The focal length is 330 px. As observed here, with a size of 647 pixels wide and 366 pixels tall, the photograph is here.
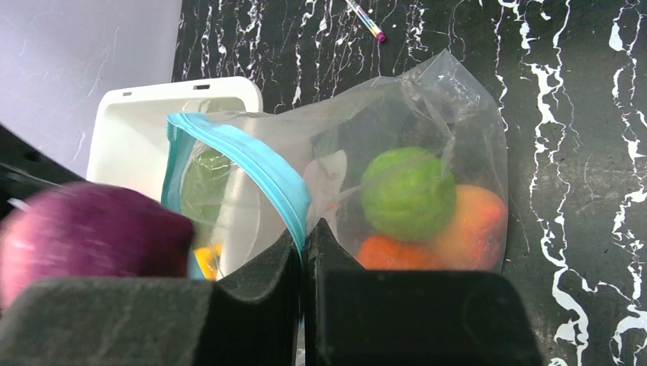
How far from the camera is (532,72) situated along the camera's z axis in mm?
322

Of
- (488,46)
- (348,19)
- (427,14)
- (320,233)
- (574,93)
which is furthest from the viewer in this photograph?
(348,19)

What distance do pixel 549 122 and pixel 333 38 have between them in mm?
303

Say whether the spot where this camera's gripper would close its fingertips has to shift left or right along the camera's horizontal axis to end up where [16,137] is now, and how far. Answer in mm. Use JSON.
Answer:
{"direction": "left", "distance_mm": 158}

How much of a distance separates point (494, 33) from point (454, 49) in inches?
1.62

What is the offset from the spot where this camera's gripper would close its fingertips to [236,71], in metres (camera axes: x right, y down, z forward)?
(-0.150, -0.226, 0.449)

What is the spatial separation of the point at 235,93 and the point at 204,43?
0.40 metres

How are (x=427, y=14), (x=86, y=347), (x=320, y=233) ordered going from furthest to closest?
(x=427, y=14), (x=320, y=233), (x=86, y=347)

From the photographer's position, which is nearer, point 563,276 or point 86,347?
point 86,347

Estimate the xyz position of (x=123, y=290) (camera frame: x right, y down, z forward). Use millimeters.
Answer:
(-20, 10, 33)

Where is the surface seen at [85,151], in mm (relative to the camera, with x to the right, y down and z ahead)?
(-462, -68, 636)

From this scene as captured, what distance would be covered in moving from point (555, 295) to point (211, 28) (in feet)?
2.32

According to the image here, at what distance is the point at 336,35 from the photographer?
0.47 m

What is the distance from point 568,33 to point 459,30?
104mm

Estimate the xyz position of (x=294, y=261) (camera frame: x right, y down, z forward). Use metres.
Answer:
(-0.010, 0.025, 0.112)

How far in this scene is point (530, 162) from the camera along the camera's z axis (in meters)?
0.31

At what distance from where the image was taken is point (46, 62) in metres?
0.58

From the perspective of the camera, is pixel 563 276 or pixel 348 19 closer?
pixel 563 276

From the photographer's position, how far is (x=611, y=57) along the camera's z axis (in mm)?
287

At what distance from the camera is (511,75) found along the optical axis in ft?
1.09

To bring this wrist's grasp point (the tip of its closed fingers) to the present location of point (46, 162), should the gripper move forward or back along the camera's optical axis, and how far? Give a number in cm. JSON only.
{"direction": "forward", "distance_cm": 2.6}

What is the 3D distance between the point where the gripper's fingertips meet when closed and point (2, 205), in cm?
16.8

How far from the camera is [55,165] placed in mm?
176

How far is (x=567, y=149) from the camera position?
0.30 metres

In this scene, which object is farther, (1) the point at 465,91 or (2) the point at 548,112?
(1) the point at 465,91

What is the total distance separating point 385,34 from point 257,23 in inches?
10.59

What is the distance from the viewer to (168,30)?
750 millimetres
